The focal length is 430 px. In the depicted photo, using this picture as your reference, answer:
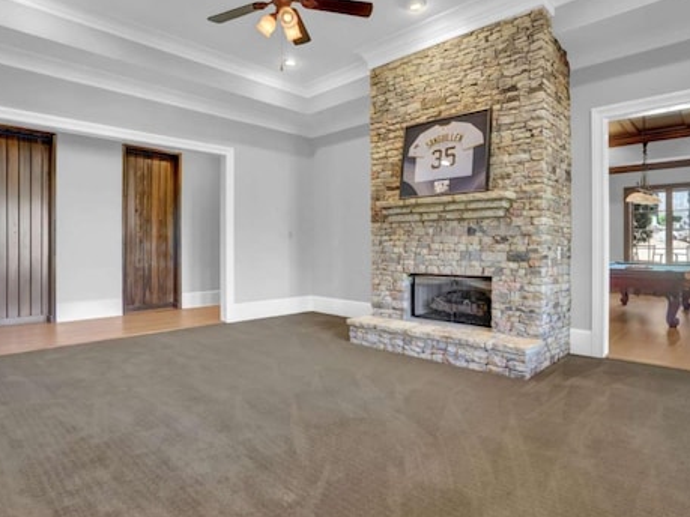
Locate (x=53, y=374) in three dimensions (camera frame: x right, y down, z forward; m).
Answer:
(-2.52, 1.01, 3.87)

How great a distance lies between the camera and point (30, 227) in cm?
646

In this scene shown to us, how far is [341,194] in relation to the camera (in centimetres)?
675

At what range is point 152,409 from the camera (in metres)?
3.03

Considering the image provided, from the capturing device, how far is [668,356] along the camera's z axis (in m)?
4.16

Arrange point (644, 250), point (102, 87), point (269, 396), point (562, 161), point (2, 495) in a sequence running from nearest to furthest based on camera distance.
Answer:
1. point (2, 495)
2. point (269, 396)
3. point (562, 161)
4. point (102, 87)
5. point (644, 250)

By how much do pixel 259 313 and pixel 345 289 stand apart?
1.37 meters

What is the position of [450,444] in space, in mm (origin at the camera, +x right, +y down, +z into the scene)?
(592, 1035, 2399)

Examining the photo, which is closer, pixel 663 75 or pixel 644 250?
pixel 663 75

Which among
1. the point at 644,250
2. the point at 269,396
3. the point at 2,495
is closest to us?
the point at 2,495

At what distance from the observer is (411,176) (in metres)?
4.63

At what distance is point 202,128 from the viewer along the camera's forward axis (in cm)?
612

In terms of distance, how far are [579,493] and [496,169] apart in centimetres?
286

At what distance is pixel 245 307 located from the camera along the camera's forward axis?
21.6 feet

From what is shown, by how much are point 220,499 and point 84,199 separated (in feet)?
20.6

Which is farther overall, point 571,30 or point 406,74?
point 406,74

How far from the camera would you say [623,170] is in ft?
30.3

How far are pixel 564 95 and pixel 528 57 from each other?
0.72 m

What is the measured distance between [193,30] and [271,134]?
2.45 m

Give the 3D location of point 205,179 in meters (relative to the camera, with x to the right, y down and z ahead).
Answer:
(-2.59, -1.48, 8.12)

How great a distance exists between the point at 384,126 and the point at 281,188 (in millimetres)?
2600

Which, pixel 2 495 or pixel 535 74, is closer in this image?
pixel 2 495

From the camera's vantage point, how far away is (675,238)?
916 cm
